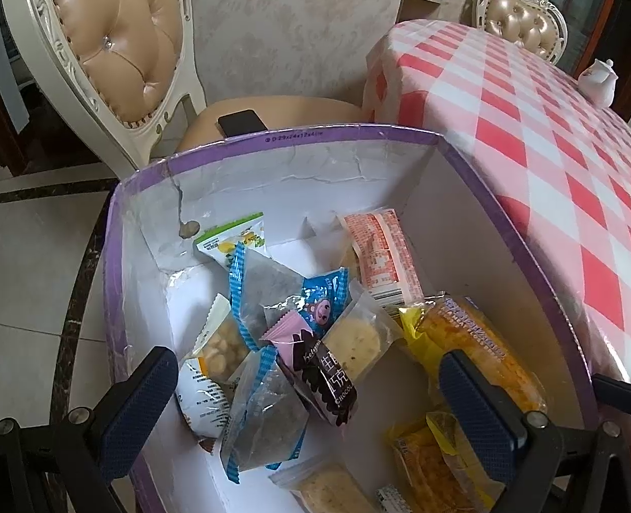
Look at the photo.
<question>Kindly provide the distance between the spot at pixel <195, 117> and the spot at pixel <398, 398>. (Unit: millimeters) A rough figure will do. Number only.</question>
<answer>726</answer>
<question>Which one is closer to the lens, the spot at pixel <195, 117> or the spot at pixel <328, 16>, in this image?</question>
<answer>spot at pixel <195, 117></answer>
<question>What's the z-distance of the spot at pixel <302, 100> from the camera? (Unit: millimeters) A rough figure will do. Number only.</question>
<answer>671</answer>
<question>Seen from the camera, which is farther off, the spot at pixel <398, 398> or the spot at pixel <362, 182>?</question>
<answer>spot at pixel <362, 182></answer>
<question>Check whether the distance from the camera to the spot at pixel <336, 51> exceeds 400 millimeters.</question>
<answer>Yes</answer>
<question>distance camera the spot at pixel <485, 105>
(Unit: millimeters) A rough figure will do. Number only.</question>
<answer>281</answer>
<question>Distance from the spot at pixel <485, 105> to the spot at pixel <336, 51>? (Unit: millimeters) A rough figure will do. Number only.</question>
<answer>867</answer>
